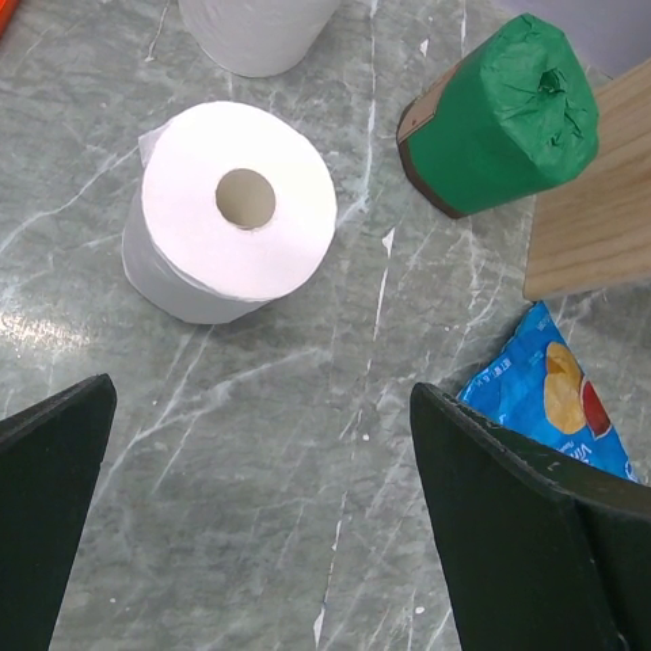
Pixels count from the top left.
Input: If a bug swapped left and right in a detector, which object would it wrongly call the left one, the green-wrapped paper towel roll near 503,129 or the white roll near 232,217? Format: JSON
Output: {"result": "the green-wrapped paper towel roll"}
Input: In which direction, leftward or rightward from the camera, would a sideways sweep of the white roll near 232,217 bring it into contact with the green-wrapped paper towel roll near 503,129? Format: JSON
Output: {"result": "rightward"}
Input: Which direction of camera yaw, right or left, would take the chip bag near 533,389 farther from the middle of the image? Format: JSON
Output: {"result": "left"}
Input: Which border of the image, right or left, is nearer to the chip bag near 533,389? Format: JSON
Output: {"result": "right"}
